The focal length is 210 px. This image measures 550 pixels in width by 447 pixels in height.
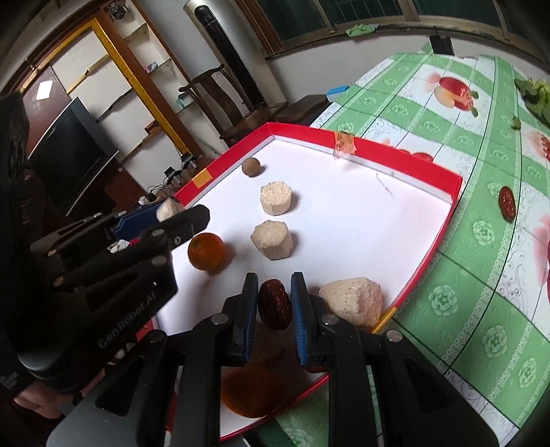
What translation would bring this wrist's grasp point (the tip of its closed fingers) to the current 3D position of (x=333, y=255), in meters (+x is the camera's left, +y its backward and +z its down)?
(-0.041, -0.013, -0.017)

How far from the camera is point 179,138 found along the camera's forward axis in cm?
160.2

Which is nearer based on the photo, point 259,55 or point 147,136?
point 259,55

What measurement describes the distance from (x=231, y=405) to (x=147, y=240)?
94mm

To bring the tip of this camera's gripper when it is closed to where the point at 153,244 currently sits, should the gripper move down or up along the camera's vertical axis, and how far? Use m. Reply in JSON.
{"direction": "up", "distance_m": 0.028}

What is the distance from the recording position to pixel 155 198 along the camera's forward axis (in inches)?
62.53

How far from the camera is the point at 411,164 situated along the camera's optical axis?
14.1 cm

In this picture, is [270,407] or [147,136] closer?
[270,407]

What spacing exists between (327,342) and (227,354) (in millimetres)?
37

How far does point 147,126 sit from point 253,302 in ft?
6.43

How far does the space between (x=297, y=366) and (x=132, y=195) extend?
6.592 feet

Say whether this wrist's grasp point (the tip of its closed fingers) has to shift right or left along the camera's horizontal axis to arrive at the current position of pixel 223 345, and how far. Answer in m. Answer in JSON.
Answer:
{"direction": "left", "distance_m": 0.019}

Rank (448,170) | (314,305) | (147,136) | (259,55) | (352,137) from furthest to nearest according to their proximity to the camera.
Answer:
(147,136)
(259,55)
(352,137)
(448,170)
(314,305)

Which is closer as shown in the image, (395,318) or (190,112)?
(395,318)

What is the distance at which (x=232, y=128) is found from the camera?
1.46 m

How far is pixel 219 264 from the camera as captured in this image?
17.8 centimetres

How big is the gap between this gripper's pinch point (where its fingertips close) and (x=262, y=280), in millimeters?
23

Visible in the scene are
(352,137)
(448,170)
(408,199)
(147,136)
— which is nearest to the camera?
(448,170)

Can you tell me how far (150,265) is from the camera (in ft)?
0.25

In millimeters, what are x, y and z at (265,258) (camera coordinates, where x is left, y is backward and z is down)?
(6, -163, 24)

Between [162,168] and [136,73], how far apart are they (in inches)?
36.74

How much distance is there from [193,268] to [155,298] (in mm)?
126

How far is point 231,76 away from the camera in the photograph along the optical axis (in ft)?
4.57

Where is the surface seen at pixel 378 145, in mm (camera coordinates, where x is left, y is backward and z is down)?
(-93, -159, -71)

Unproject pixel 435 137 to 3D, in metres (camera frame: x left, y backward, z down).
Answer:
(-0.190, -0.176, -0.104)

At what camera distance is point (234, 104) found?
1.42m

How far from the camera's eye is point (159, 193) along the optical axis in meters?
1.64
